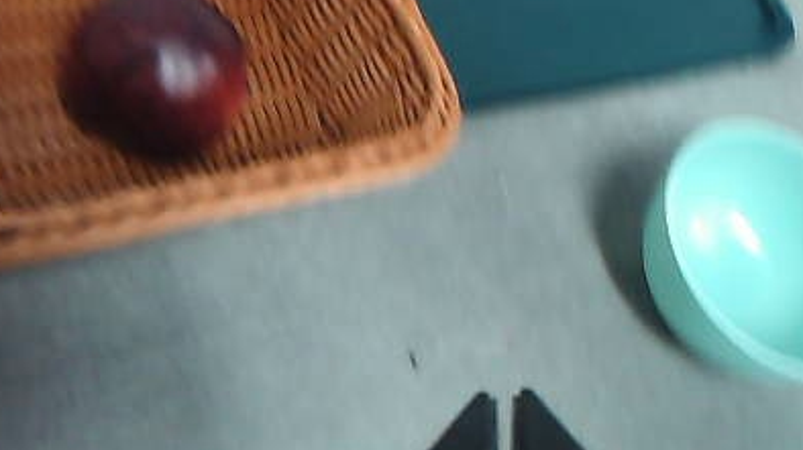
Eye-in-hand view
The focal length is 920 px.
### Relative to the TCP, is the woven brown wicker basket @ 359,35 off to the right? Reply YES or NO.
NO

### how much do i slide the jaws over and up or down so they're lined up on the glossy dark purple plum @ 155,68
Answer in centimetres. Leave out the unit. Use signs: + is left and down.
(11.7, -0.3)

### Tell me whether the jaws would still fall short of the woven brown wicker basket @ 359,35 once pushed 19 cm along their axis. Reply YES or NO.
YES

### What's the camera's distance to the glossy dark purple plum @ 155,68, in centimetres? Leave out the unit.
30.8

